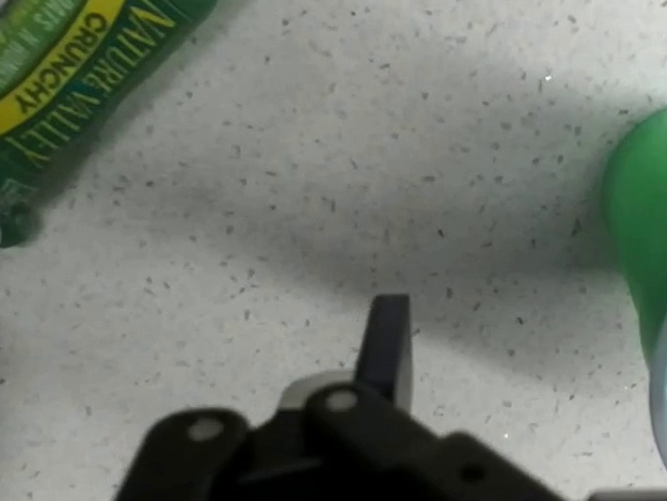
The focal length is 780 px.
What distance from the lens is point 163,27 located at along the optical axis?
8.95 inches

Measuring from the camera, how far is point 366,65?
9.70 inches

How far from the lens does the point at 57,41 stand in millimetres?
228

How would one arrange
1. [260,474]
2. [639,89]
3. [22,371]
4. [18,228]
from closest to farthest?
[260,474], [639,89], [18,228], [22,371]

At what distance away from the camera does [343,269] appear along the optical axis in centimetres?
27.3

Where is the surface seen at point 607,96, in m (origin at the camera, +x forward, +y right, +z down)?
(0.242, 0.088, -0.050)

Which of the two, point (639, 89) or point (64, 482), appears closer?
point (639, 89)

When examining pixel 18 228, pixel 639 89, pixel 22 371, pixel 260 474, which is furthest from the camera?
pixel 22 371

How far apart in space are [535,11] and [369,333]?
14.1cm

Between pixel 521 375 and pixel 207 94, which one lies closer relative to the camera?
pixel 207 94

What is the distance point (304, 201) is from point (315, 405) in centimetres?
15.2

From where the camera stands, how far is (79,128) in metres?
0.245

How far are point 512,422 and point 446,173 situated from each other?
0.102 meters

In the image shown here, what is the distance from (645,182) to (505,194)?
0.206 ft

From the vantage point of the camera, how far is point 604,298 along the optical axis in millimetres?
269

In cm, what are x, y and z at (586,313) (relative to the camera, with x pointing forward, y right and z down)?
(27.2, 9.1, 2.3)

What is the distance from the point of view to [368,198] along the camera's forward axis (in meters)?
0.262

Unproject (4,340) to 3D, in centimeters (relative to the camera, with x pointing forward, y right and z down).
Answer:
(29.3, -11.1, 3.1)

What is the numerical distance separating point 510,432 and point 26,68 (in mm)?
201

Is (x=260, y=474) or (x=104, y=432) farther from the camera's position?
(x=104, y=432)

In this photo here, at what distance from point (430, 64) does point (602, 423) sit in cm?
15.1

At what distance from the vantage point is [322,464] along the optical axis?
0.374ft

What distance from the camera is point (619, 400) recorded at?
0.931 feet
